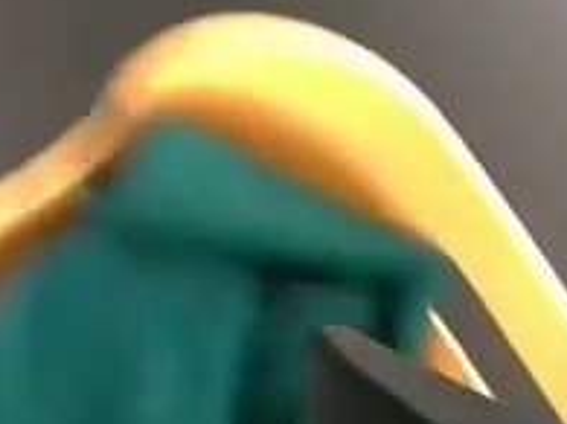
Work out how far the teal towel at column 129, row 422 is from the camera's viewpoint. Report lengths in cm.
22 centimetres
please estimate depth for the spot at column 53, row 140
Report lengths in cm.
31 centimetres
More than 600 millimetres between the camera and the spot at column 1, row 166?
no
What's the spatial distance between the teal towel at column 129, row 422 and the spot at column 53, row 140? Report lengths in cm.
12 centimetres
